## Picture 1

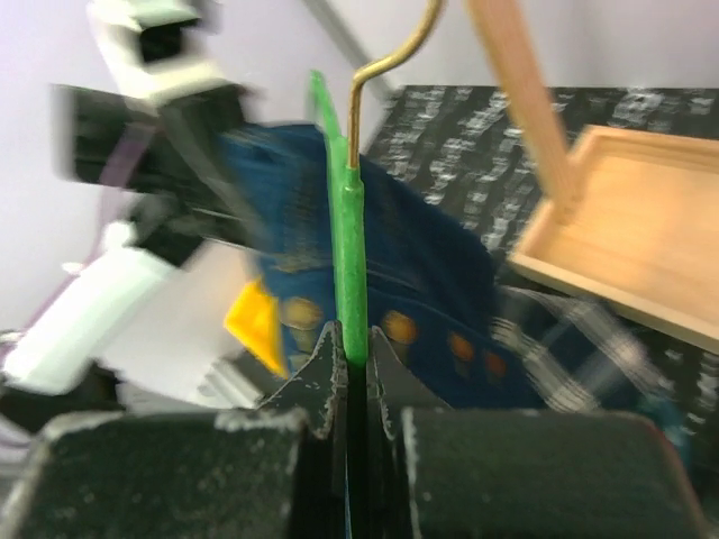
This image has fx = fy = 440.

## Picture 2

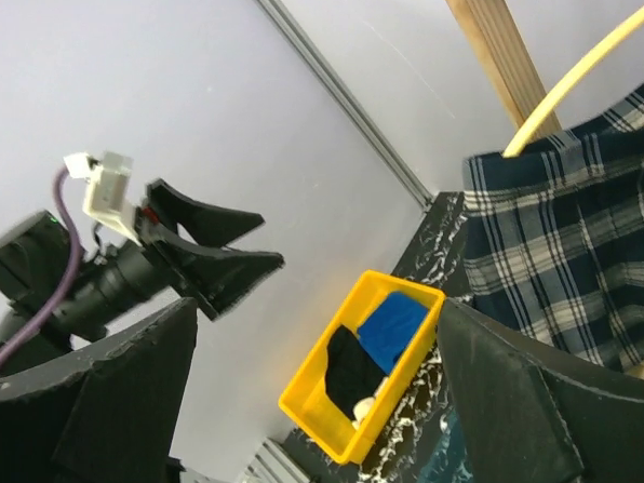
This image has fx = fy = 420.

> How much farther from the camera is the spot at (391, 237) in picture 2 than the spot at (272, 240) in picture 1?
85.4 cm.
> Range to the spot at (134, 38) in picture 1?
26.6 cm.
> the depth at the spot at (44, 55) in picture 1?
62.3 cm.
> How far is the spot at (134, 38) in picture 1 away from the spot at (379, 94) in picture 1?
84.4 cm.
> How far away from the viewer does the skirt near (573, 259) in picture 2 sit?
38.0 cm.
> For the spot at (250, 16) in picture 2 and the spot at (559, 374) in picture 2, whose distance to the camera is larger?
The spot at (250, 16) in picture 2.
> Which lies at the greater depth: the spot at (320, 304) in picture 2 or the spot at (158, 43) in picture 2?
The spot at (320, 304) in picture 2.
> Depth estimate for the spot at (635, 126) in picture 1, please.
65.7 cm.
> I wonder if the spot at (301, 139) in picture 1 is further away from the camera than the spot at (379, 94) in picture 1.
No.
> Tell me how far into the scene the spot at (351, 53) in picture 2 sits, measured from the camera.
86.2 cm.
